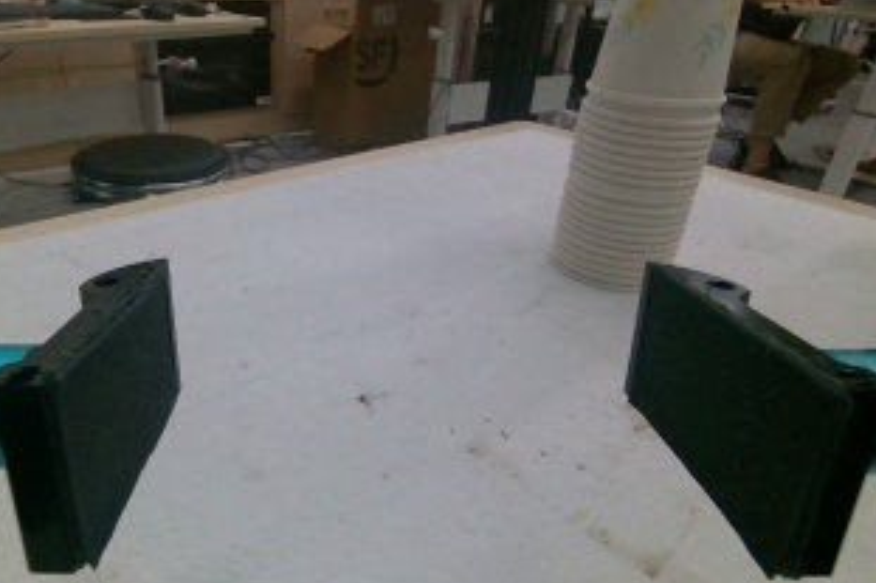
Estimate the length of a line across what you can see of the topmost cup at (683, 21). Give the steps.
Real size ≈ 5.8 cm
Edges: (615, 7), (733, 32)
Size in the image = √((733 − 615)² + (32 − 7)²) = 121 px
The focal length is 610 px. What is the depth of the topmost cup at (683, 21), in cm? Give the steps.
Distance from the camera = focal length × real size ÷ size in the image = 610 × 5.8 ÷ 121 = 29.2 cm
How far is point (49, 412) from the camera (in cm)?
6.4
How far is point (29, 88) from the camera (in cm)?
194.6
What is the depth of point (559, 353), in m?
0.298
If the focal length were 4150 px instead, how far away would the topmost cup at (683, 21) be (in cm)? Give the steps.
Distance from the camera = focal length × real size ÷ size in the image = 4150 × 5.8 ÷ 121 = 198.9 cm
